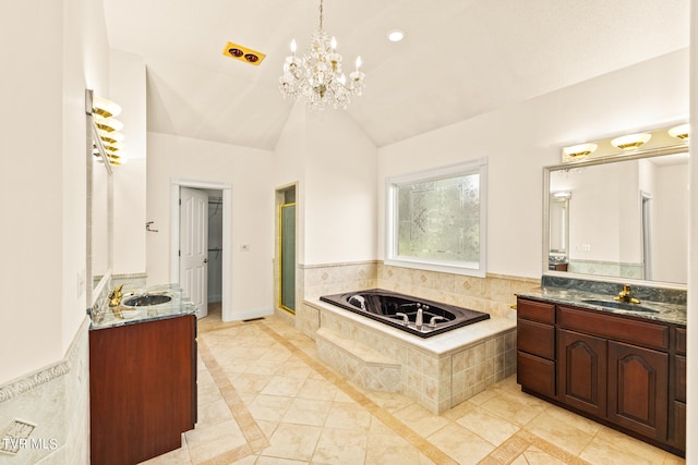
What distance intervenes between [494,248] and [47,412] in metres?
3.43

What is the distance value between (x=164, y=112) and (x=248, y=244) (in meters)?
2.03

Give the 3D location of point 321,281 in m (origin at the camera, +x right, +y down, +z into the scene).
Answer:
(-0.36, 0.64, 4.11)

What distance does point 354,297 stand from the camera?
390cm

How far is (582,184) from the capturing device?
108 inches

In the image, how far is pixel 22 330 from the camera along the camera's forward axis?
105cm

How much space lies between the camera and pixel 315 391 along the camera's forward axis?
2633 millimetres

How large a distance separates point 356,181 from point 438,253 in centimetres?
151

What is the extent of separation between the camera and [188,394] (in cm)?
199

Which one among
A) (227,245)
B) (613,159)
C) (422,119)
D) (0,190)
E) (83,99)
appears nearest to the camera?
(0,190)

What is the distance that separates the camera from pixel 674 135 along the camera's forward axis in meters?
2.25

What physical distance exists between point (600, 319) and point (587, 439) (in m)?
0.78

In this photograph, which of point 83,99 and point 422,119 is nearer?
point 83,99

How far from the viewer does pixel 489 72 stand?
9.69 ft

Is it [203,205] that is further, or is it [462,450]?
[203,205]

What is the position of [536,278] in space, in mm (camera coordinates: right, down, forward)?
(1767, 433, 2969)

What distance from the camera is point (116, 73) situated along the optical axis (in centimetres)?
297

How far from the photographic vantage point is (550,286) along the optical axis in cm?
287

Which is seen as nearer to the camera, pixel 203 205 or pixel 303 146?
pixel 303 146

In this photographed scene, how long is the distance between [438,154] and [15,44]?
360 cm

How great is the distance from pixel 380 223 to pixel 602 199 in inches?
103

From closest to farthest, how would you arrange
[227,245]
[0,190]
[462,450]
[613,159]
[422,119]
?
[0,190] < [462,450] < [613,159] < [422,119] < [227,245]

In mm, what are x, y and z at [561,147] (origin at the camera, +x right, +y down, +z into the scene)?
(1909, -766, 2828)
